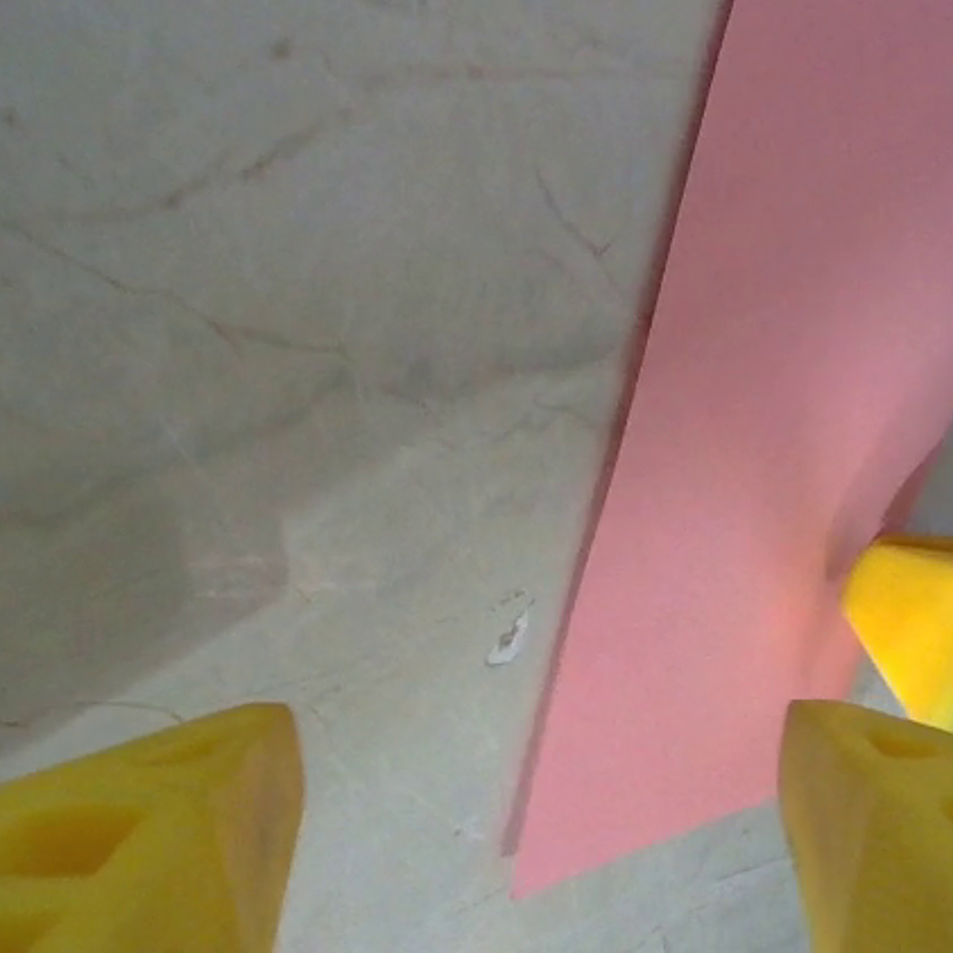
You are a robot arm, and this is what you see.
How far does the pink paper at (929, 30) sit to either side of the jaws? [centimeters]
right by 6.6 cm
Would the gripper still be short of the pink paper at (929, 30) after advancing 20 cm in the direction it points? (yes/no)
no
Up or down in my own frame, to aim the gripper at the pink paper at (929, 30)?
up
